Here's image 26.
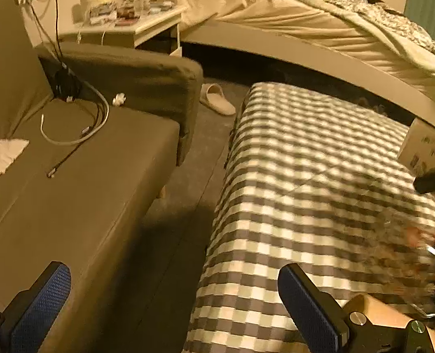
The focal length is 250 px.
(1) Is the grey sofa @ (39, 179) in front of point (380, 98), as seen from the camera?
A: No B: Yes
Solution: B
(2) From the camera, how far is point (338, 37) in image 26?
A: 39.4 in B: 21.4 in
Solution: A
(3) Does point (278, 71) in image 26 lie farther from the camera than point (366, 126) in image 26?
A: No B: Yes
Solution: B
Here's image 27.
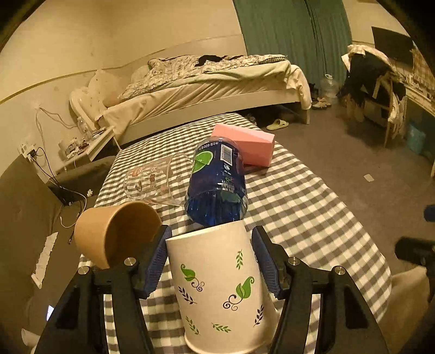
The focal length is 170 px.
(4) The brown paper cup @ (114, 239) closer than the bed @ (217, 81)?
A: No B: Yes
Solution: B
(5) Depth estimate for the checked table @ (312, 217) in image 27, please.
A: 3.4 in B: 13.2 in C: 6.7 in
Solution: C
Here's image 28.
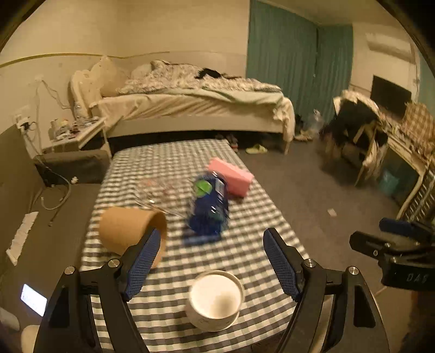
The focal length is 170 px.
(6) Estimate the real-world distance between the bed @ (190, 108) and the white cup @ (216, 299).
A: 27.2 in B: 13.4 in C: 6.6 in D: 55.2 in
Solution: D
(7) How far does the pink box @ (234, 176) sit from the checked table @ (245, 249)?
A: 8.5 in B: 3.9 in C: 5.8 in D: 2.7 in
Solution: C
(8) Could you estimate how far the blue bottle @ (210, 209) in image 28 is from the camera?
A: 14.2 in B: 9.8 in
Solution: B
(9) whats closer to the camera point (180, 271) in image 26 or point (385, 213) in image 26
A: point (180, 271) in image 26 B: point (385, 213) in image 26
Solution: B
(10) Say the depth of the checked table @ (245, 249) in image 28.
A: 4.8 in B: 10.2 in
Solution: B
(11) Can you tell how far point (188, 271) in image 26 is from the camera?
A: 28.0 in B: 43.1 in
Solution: A
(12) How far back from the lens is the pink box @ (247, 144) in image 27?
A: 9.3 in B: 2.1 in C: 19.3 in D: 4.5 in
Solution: A
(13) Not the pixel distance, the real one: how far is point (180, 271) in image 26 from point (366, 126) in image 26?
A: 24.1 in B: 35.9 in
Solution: A
